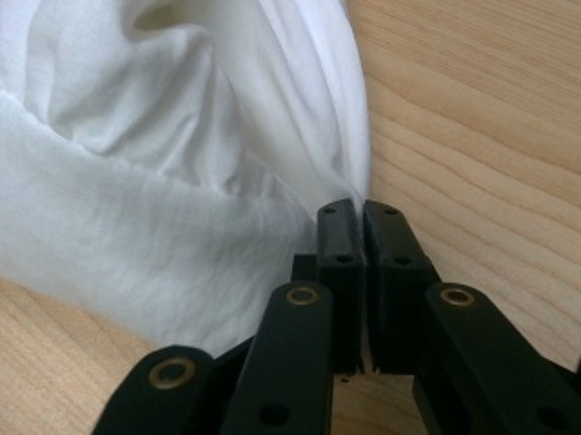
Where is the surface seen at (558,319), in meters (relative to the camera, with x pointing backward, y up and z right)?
(-0.108, -0.030, 0.077)

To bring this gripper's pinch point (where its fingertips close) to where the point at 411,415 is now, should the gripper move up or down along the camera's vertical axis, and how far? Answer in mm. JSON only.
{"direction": "down", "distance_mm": 43}

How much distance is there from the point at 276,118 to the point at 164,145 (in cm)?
3.8

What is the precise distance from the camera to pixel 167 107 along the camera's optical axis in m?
0.14

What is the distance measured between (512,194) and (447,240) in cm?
3.0

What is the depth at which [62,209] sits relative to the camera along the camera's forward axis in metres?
0.12

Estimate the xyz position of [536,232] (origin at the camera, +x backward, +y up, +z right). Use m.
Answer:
(-0.120, -0.005, 0.078)

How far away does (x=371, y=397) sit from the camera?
0.329ft

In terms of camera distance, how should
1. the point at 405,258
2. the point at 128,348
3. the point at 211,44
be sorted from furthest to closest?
the point at 211,44 → the point at 128,348 → the point at 405,258

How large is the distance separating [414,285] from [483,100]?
0.10 m

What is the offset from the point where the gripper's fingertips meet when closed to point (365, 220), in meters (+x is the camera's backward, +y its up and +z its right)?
(0.014, 0.008, 0.002)

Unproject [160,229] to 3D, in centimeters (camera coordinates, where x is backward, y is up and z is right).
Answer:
(-10.9, -0.3, -3.5)

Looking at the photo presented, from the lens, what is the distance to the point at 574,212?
0.402ft

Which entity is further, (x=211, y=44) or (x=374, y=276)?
(x=211, y=44)

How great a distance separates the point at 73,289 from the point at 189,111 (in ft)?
0.21

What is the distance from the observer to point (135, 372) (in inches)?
2.30

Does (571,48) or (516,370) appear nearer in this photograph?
(516,370)

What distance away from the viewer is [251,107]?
13.9cm

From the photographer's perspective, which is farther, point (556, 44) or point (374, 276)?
point (556, 44)

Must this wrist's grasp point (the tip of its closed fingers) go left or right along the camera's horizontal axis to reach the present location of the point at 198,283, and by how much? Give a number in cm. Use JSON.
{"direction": "left", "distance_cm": 4.0}

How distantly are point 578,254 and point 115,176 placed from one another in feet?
0.47

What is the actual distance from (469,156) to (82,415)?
0.14 meters

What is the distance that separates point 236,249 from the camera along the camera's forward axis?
0.11 meters

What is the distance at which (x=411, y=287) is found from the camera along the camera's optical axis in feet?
0.24

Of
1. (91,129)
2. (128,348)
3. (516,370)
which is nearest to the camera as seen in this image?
(516,370)

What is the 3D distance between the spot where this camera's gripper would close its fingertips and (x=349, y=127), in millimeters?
42

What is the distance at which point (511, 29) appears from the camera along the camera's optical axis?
161 mm
